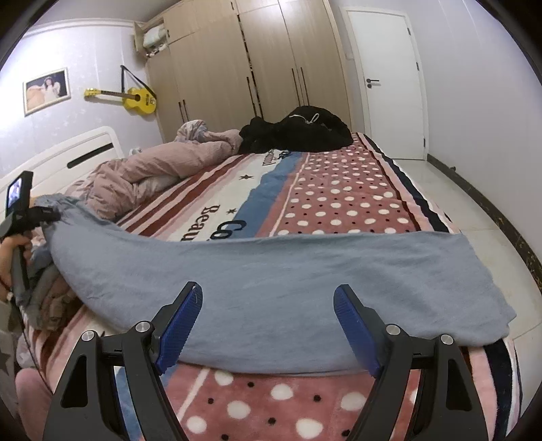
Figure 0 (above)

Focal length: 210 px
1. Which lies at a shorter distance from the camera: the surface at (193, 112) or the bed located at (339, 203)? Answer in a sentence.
The bed located at (339, 203) sits closer.
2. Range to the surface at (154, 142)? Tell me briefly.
About 2.08 m.
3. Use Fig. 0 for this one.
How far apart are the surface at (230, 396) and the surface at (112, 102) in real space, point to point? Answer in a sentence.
The distance is about 2.47 m.
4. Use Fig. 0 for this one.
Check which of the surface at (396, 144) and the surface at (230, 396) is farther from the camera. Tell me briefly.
The surface at (396, 144).
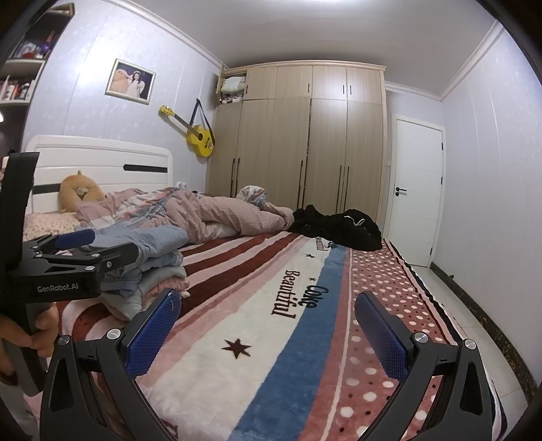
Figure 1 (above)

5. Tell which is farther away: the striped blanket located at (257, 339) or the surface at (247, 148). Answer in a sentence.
The surface at (247, 148) is more distant.
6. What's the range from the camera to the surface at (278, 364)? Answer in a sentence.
It's 0.29 m away.
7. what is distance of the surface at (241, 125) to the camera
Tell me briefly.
2.35 m from the camera.
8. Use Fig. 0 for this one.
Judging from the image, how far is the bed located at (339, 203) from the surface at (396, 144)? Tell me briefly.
Roughly 2.45 m in a straight line.
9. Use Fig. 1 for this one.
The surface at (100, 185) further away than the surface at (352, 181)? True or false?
False.
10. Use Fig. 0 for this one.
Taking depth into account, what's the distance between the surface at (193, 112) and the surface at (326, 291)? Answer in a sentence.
The distance is about 2.33 m.
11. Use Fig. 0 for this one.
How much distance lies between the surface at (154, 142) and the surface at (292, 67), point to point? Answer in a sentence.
It comes to 1.74 m.
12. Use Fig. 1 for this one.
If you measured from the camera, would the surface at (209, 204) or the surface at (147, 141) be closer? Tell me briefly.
The surface at (209, 204), by the look of it.
